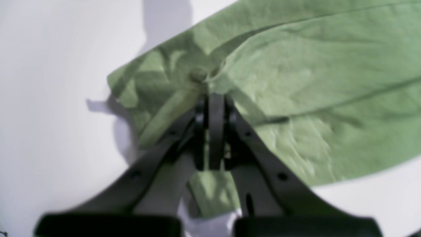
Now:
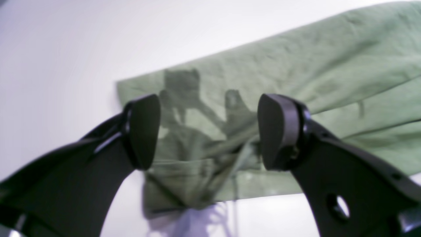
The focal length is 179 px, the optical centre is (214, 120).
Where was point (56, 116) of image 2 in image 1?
[21, 43]
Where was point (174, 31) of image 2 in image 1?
out of view
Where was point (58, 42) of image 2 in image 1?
out of view
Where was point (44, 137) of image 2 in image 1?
[17, 75]
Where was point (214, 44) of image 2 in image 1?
out of view
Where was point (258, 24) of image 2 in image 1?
out of view
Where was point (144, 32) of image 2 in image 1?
out of view
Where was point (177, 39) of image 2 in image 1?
out of view
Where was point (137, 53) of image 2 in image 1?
out of view
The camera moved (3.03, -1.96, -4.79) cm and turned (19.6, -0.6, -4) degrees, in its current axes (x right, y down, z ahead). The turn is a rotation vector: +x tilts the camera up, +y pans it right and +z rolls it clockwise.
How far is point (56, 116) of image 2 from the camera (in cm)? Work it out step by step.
Same point in image 1: (21, 43)
Lens distortion: too large to triangulate
Depth by eye ≈ 23.1 cm
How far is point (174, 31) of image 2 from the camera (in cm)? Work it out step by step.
Same point in image 1: out of view, so can't triangulate
Depth by eye ≈ 22.2 cm
